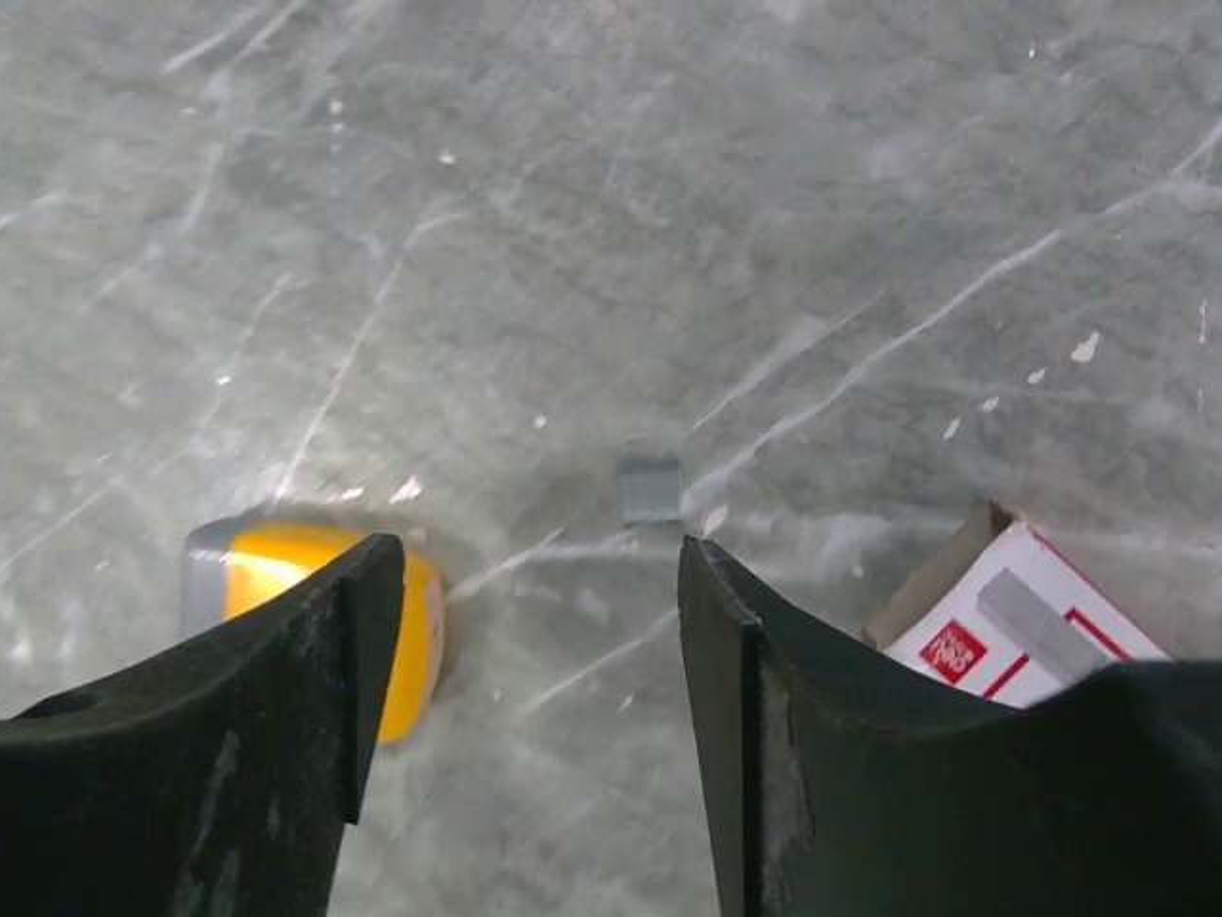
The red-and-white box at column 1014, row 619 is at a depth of 15.9 cm.
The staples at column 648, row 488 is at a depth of 17.9 cm.
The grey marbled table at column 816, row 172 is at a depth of 16.9 cm.
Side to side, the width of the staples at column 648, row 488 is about 1.4 cm.
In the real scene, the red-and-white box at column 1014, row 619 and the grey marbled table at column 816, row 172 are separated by 9.7 cm, point to point.
